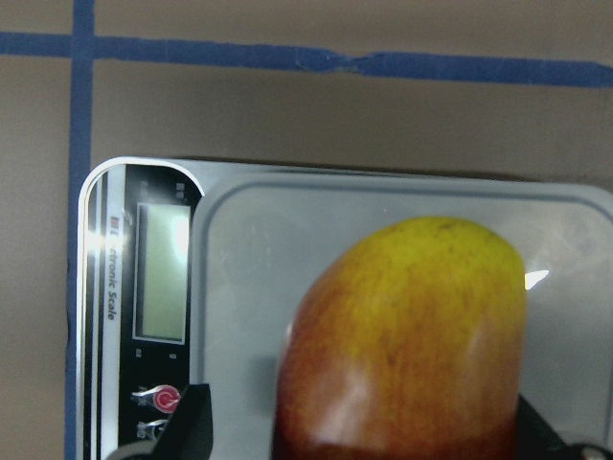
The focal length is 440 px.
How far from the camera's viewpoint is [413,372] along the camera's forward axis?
114 millimetres

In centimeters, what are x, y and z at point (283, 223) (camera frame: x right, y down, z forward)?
(-0.9, -0.3, 15.1)

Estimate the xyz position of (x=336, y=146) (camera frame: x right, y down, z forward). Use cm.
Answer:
(1.1, -3.5, 18.3)

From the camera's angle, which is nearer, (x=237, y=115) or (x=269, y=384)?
(x=269, y=384)

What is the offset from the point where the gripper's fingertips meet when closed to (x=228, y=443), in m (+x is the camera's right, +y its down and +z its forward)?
(-0.042, 0.019, 0.001)

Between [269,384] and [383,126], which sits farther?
[383,126]

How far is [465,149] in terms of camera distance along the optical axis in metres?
0.18

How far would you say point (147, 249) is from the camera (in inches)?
6.77

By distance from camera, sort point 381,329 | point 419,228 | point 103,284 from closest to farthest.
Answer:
point 381,329 → point 419,228 → point 103,284

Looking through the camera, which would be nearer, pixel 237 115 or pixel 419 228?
pixel 419 228

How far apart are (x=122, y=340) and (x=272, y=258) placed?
74 mm

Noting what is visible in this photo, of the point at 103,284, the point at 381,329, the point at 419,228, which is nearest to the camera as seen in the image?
the point at 381,329

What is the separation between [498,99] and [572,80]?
0.03 m

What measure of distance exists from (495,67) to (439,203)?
0.07m

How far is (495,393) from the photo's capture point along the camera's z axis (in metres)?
0.12

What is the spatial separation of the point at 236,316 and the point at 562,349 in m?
0.11

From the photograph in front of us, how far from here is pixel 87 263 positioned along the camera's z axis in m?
0.18

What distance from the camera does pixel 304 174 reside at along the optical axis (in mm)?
150

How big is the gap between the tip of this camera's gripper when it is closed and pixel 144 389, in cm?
8.0

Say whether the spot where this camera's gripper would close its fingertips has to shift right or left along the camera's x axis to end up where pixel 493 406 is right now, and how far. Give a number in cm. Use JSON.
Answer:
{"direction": "right", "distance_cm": 3.7}

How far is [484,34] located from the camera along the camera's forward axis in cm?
17.4

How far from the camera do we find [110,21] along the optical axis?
18.8 centimetres

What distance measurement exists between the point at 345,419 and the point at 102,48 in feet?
0.58

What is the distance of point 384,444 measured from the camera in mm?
111

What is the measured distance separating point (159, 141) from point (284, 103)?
0.06 meters

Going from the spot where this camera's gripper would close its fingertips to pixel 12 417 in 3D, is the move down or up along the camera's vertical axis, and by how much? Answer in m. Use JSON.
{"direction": "down", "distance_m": 0.030}

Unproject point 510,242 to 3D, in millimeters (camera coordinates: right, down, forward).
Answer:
(65, 4, 144)
